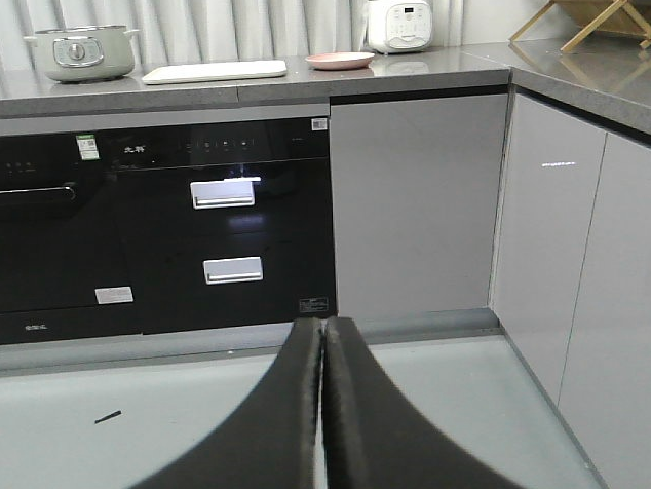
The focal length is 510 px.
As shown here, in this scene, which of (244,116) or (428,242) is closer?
(244,116)

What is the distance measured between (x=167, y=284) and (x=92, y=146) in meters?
0.428

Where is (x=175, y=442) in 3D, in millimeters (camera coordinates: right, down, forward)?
(-377, 496, 1303)

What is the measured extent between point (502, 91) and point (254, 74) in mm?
636

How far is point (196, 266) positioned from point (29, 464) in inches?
24.40

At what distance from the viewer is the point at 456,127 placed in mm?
1311

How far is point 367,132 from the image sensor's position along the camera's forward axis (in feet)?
4.268

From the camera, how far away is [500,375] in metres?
1.429

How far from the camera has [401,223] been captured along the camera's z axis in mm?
1427

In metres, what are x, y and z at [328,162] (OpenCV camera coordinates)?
(0.007, -0.217, 1.341)

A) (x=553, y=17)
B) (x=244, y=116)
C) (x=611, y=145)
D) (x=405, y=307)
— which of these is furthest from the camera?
(x=553, y=17)

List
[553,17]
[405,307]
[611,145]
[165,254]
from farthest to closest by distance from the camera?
[553,17], [405,307], [165,254], [611,145]

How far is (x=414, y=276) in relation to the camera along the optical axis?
151.1 cm

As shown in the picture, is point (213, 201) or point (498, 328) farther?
point (498, 328)

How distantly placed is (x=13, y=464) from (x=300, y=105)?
3.696 ft

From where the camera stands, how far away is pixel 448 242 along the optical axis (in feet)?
4.807

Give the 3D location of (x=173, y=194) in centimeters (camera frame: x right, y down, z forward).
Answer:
(-40.4, -13.3, 135.0)

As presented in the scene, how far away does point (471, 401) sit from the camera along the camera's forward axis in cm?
135.2

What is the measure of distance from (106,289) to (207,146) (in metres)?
0.522

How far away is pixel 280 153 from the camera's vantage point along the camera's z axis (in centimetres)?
132.1

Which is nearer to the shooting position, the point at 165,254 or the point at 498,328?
the point at 165,254

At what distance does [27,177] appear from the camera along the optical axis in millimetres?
1301

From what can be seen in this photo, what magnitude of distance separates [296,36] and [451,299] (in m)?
1.040
